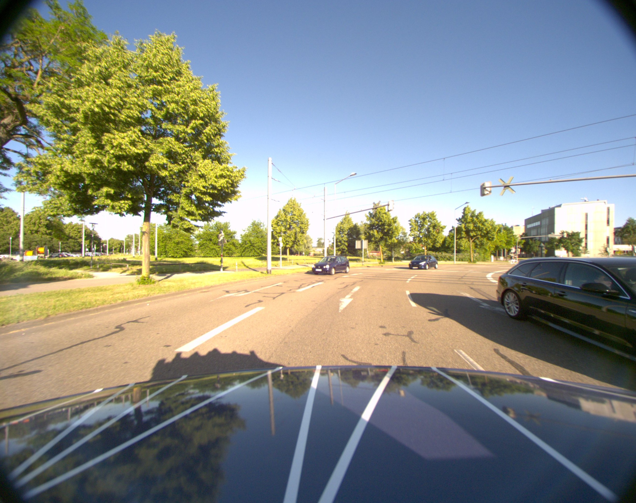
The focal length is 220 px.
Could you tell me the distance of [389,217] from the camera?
106ft

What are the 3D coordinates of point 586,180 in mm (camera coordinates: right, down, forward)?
(15042, -4137, 12563)

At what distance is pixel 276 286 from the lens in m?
11.5

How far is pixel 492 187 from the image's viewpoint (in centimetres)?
1518

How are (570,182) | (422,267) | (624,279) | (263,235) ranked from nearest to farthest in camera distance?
(624,279) < (570,182) < (422,267) < (263,235)

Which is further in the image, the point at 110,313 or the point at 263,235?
the point at 263,235

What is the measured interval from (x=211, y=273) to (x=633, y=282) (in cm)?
2049

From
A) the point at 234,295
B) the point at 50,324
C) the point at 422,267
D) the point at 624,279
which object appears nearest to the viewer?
the point at 624,279

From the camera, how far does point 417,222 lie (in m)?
40.9

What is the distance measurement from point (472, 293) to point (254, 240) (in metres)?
50.4

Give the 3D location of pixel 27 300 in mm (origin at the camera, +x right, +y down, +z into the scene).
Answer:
(-9899, 1592, 7573)

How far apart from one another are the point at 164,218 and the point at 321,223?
1391 cm

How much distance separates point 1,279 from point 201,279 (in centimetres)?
827

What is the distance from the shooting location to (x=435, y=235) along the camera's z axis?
1391 inches

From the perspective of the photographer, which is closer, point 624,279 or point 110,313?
point 624,279

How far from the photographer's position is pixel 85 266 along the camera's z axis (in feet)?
74.2

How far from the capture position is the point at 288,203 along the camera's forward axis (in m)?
33.5

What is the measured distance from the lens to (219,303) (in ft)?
25.5

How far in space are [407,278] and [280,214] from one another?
2203cm

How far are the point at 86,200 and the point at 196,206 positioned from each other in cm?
390

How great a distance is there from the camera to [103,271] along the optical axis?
59.9 feet

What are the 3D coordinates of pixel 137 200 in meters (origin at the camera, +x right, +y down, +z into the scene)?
(-7.16, -2.09, 8.78)

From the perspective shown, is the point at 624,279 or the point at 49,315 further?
the point at 49,315
